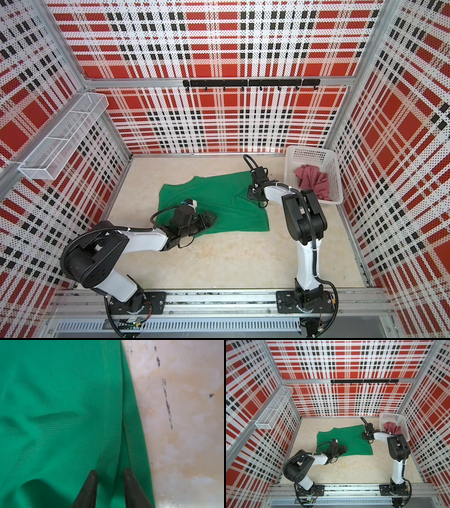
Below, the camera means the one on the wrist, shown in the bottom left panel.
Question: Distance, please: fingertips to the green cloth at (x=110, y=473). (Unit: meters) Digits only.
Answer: 0.005

